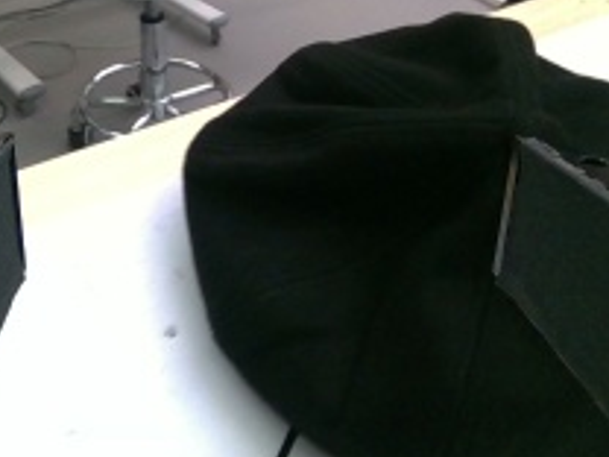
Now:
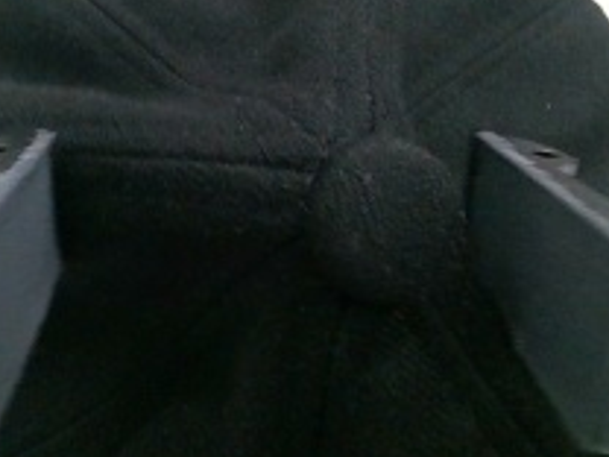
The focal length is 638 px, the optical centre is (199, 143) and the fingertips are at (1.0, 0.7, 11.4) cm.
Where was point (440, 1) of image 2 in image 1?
[557, 91]
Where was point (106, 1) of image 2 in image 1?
[381, 78]
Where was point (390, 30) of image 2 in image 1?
[537, 89]
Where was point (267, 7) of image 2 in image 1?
[469, 81]
